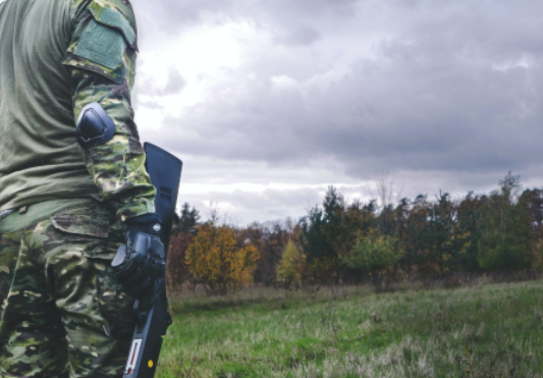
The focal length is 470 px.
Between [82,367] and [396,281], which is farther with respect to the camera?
[396,281]

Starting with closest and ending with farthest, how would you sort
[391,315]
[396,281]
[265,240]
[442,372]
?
[442,372] → [391,315] → [396,281] → [265,240]

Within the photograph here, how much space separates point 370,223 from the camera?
104ft

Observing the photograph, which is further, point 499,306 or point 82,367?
point 499,306

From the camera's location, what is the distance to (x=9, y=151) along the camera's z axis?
1993 mm

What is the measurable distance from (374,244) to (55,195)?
2835 centimetres

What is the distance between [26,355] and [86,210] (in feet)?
1.96

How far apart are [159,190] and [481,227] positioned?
41.9 meters

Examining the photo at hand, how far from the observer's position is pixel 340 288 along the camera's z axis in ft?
65.4

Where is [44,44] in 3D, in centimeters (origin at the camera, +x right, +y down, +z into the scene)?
(-93, -59, 197)

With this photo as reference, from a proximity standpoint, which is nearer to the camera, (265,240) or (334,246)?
(334,246)

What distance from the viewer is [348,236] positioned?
30943 millimetres

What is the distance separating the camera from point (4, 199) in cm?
199

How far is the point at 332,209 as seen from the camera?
31.3 meters

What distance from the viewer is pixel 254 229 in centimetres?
7065

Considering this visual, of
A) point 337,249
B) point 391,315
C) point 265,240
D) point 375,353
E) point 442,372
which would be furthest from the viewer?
point 265,240

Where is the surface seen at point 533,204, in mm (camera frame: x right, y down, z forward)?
(37545, 2238, 66901)

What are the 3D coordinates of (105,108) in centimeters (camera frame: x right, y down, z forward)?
(-63, -30, 181)

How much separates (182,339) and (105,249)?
21.5 feet

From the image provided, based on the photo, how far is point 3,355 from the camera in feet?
6.18

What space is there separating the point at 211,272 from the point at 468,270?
2113cm

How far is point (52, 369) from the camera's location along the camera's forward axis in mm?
1867

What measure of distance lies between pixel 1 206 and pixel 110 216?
1.75 feet
